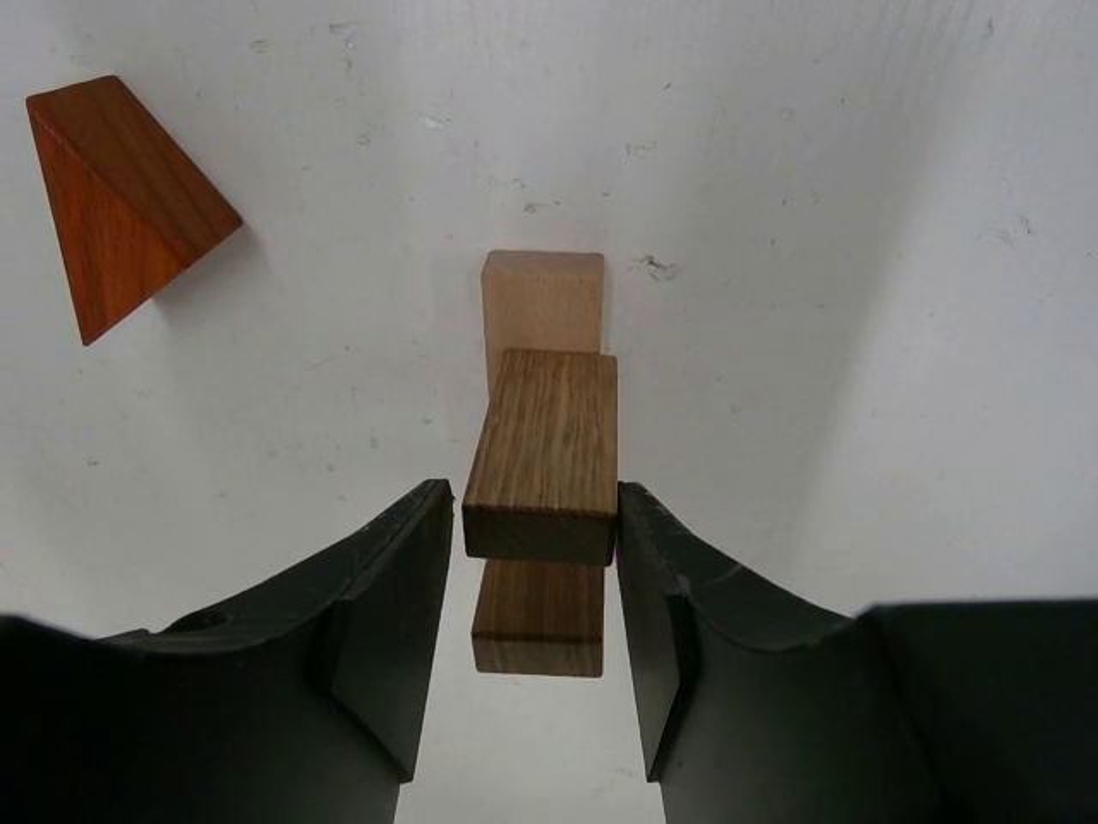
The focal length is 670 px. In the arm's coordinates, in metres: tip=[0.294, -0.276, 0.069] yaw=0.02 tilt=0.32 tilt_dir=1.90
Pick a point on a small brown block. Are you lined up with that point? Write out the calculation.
Small brown block: pixel (539, 610)
Going straight down, the gripper lands at: (527, 494)
Error right in the image ≈ 0.004 m
Error up in the image ≈ -0.023 m
Image right, in the arm's axes = (cos(yaw), sin(yaw)) = (cos(0.02), sin(0.02)) = (1.000, 0.020)
Image up, in the arm's axes = (-sin(yaw), cos(yaw)) = (-0.020, 1.000)
Move = error right · image right + error up · image up = 0.004 · (1.000, 0.020) + (-0.023) · (-0.020, 1.000) = (0.004, -0.023) m
Goal = tip + move = (0.294, -0.276) + (0.004, -0.023) = (0.298, -0.299) m
Distance to move = √(0.004² + (-0.023)²) = 0.023 m
Lined up (within 0.02 m)? 0.023 ≥ 0.02, so no
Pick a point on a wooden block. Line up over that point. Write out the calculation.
Wooden block: pixel (139, 213)
Going straight down, the gripper lands at: (527, 494)
Error right in the image ≈ -0.087 m
Error up in the image ≈ 0.055 m
Image right, in the arm's axes = (cos(yaw), sin(yaw)) = (cos(0.02), sin(0.02)) = (1.000, 0.020)
Image up, in the arm's axes = (-sin(yaw), cos(yaw)) = (-0.020, 1.000)
Move = error right · image right + error up · image up = -0.087 · (1.000, 0.020) + 0.055 · (-0.020, 1.000) = (-0.088, 0.053) m
Goal = tip + move = (0.294, -0.276) + (-0.088, 0.053) = (0.206, -0.223) m
Distance to move = √((-0.088)² + 0.053²) = 0.103 m
Lined up before the move (within 0.02 m)? 0.103 ≥ 0.02, so no
